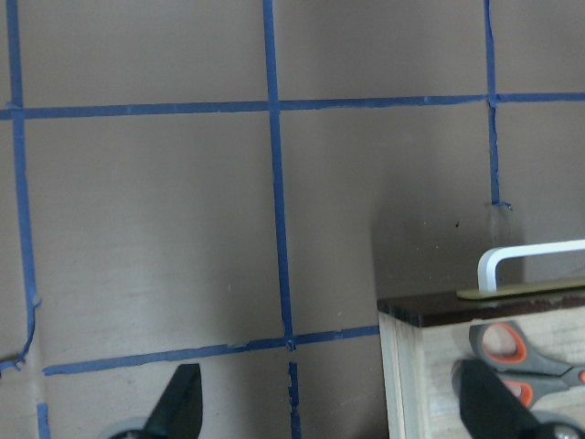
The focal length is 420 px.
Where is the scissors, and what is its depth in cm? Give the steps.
Location: (528, 372)
Edge pixels: (469, 333), (562, 391)
Span in pixels = √((562 - 469)² + (391 - 333)²) = 110 px
Physical span ≈ 9.5 cm
Distance from the camera = focal length · physical span / span in pixels = 420 · 9.5 / 110 = 36.3 cm
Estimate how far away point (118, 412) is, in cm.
41.3
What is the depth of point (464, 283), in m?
0.47
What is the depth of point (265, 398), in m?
0.44
